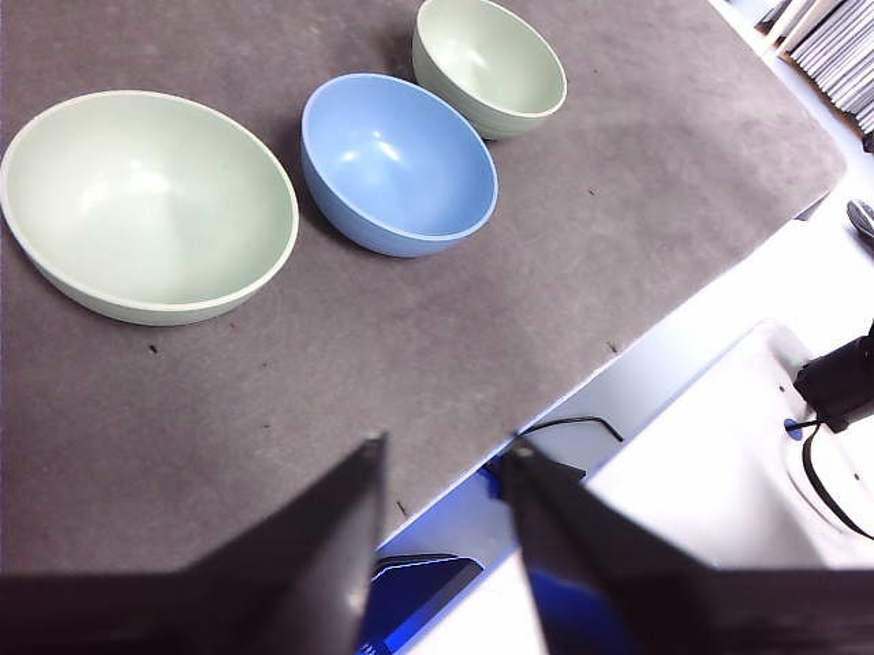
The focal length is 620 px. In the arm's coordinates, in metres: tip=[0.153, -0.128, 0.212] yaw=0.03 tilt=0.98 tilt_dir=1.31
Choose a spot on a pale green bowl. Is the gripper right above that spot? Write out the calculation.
Pale green bowl: pixel (144, 201)
Where the gripper would land: (276, 601)
Error right in the image ≈ -0.107 m
Error up in the image ≈ 0.207 m
Image right, in the arm's axes = (cos(yaw), sin(yaw)) = (cos(0.03), sin(0.03)) = (1.000, 0.030)
Image up, in the arm's axes = (-sin(yaw), cos(yaw)) = (-0.030, 1.000)
Move = error right × image right + error up × image up = -0.107 × (1.000, 0.030) + 0.207 × (-0.030, 1.000) = (-0.113, 0.204) m
Goal = tip + move = (0.153, -0.128) + (-0.113, 0.204) = (0.040, 0.076) m
Length of the move = √((-0.113)² + 0.204²) = 0.233 m
Lined up (within 0.02 m)? 0.233 ≥ 0.02, so no
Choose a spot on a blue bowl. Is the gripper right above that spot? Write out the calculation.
Blue bowl: pixel (399, 171)
Where the gripper would land: (276, 601)
Error right in the image ≈ 0.047 m
Error up in the image ≈ 0.301 m
Image right, in the arm's axes = (cos(yaw), sin(yaw)) = (cos(0.03), sin(0.03)) = (1.000, 0.030)
Image up, in the arm's axes = (-sin(yaw), cos(yaw)) = (-0.030, 1.000)
Move = error right × image right + error up × image up = 0.047 × (1.000, 0.030) + 0.301 × (-0.030, 1.000) = (0.038, 0.302) m
Goal = tip + move = (0.153, -0.128) + (0.038, 0.302) = (0.191, 0.174) m
Length of the move = √(0.038² + 0.302²) = 0.304 m
Lined up (within 0.02 m)? 0.304 ≥ 0.02, so no
